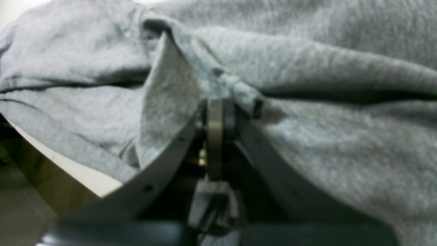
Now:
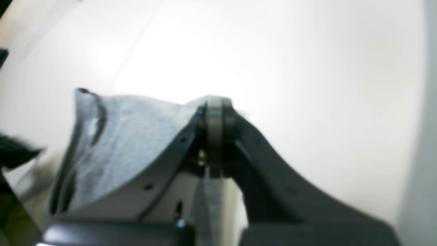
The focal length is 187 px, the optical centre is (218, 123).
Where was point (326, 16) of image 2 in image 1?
out of view
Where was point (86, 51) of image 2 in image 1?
out of view
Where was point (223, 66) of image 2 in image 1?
out of view
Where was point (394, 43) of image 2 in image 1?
out of view
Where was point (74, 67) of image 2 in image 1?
out of view
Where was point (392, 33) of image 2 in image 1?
out of view
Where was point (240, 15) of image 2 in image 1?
out of view
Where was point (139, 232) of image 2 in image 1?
on the gripper
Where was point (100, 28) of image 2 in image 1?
out of view
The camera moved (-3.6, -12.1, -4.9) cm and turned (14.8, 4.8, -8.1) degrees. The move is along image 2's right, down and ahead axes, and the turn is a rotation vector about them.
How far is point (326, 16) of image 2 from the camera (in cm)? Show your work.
Match in image 1: out of view, so can't triangulate
Depth ≈ 24.3 cm
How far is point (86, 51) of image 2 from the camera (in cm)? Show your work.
Match in image 1: out of view, so can't triangulate
Depth ≈ 40.8 cm
